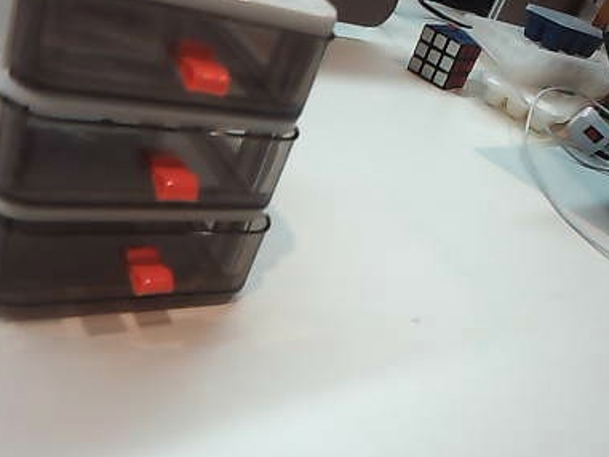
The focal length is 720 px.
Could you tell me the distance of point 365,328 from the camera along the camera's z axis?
40.7 cm

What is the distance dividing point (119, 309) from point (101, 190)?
0.067m

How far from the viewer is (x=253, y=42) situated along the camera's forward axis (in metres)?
0.312

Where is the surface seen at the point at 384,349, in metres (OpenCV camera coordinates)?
(0.044, 0.067, 0.397)

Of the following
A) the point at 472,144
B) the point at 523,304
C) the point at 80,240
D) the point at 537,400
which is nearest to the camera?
the point at 80,240

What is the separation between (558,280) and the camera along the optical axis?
1.771 feet

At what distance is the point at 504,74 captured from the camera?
0.852 m

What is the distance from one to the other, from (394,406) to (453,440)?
33mm

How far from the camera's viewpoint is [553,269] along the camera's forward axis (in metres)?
0.554

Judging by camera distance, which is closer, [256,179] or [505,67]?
[256,179]

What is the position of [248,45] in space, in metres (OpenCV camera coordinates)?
(-0.024, -0.078, 0.311)

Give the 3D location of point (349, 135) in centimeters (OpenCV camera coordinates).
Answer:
(4.0, -8.3, 64.0)

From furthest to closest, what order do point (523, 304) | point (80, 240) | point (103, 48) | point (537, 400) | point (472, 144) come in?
point (472, 144), point (523, 304), point (537, 400), point (80, 240), point (103, 48)

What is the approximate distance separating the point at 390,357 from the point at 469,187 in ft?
0.924

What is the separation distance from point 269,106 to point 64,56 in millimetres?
92

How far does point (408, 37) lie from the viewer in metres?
1.007

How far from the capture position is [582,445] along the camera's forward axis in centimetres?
38.4

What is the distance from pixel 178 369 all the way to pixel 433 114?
51.4 centimetres

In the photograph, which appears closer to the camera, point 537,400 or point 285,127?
point 285,127

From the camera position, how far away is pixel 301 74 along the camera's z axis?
33.6cm

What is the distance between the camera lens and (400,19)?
1.073 metres

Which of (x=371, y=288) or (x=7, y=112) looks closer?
(x=7, y=112)

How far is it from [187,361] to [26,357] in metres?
0.069
